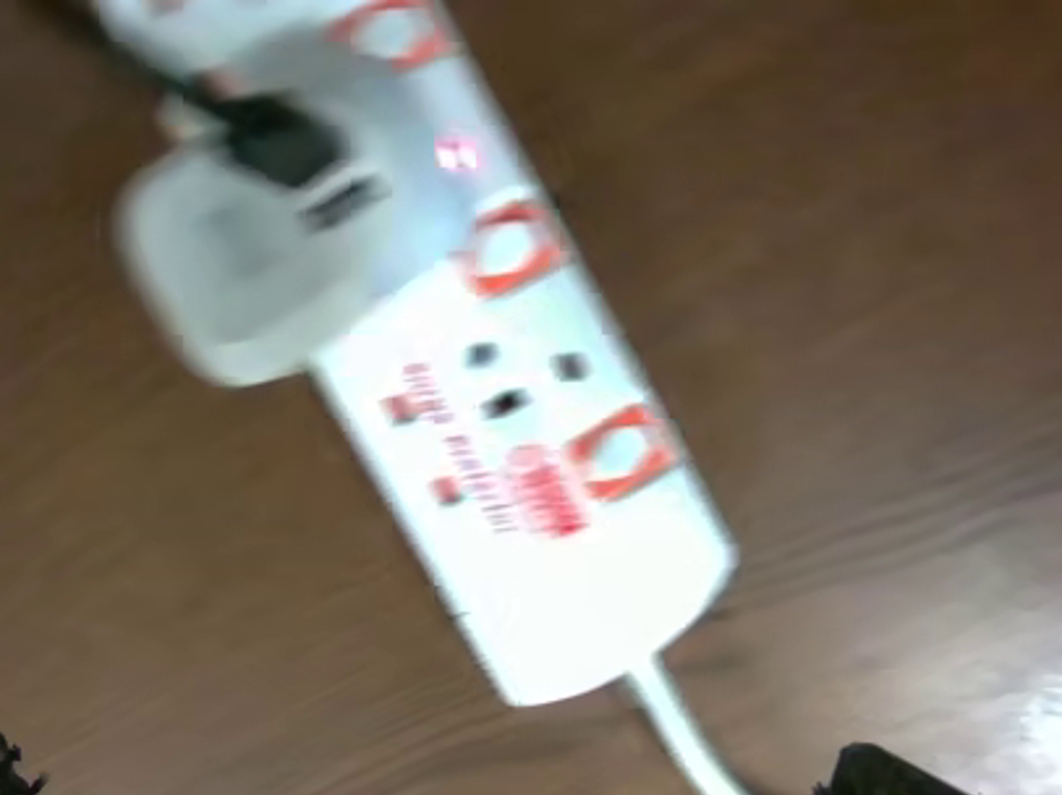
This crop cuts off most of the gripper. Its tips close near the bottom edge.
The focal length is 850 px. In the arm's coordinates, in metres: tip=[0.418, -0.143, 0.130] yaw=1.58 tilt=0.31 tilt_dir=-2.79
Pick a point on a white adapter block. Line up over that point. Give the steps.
White adapter block: pixel (226, 249)
Going straight down, the gripper lands at: (479, 549)
Gap right in the image ≈ -0.049 m
Gap up in the image ≈ 0.067 m
Image right, in the arm's axes = (cos(yaw), sin(yaw)) = (cos(1.58), sin(1.58)) = (-0.009, 1.000)
Image up, in the arm's axes = (-sin(yaw), cos(yaw)) = (-1.000, -0.009)
Move = gap right × image right + gap up × image up = -0.049 × (-0.009, 1.000) + 0.067 × (-1.000, -0.009) = (-0.067, -0.050) m
New position = tip + move = (0.418, -0.143) + (-0.067, -0.050) = (0.351, -0.193) m
Distance to move = √((-0.067)² + (-0.050)²) = 0.084 m
Lined up to begin with (within 0.02 m)? 0.084 ≥ 0.02, so no
